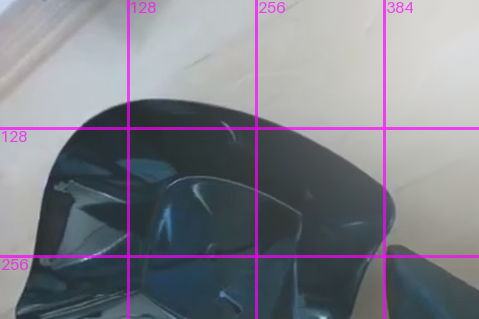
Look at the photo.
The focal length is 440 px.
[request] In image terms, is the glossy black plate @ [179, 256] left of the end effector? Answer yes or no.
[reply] yes
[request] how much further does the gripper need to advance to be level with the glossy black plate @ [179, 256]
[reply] about 0.8 cm
